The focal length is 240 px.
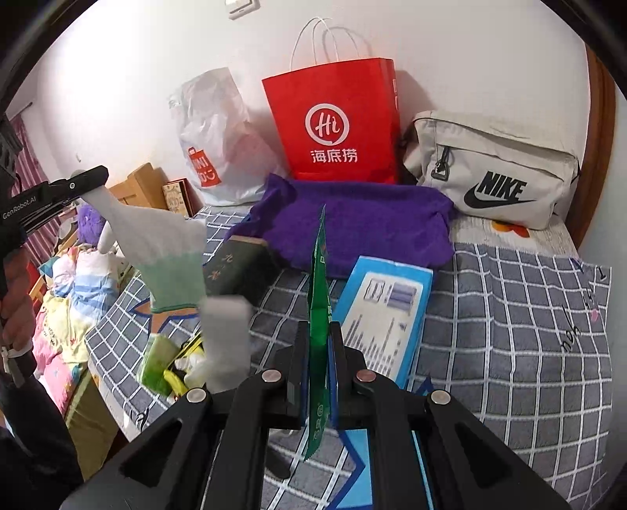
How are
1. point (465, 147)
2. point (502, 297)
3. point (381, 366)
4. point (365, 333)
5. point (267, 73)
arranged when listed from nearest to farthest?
point (381, 366) → point (365, 333) → point (502, 297) → point (465, 147) → point (267, 73)

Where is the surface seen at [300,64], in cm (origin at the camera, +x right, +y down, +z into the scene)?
(-4.0, -44.9, 39.5)

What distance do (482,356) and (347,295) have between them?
6.65 inches

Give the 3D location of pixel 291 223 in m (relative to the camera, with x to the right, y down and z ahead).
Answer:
(-0.051, -0.082, 0.450)

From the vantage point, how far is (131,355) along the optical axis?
0.30 meters

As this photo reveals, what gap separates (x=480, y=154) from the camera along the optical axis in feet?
0.98

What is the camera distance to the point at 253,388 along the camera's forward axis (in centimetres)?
6.8

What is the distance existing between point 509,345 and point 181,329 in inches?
17.85

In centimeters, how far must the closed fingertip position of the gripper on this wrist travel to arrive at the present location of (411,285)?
14.3

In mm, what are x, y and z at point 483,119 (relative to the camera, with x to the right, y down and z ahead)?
(290, -260, 291)

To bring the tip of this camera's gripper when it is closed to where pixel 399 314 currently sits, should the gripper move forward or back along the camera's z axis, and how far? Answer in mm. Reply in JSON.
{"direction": "forward", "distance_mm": 88}

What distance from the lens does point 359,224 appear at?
0.41m

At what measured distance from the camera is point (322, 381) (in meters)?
0.10

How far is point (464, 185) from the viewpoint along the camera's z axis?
0.34m

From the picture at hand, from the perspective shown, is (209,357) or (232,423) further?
(209,357)

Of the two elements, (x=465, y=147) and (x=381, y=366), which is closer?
(x=381, y=366)

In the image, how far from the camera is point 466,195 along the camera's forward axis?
1.143 ft

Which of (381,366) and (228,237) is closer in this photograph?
(381,366)

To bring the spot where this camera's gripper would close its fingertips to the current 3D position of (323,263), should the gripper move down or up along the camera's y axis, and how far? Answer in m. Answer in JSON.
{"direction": "up", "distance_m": 0.038}

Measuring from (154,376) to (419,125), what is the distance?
1.789 feet

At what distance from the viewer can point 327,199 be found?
477mm

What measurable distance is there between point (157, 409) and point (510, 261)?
560 millimetres

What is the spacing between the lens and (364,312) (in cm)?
22.7

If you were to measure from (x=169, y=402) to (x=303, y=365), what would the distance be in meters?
0.29

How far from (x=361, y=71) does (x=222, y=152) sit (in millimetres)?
301

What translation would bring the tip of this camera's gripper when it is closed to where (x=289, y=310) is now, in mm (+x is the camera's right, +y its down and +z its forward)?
(-40, 21, 189)

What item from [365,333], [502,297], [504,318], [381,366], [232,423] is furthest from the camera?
[502,297]
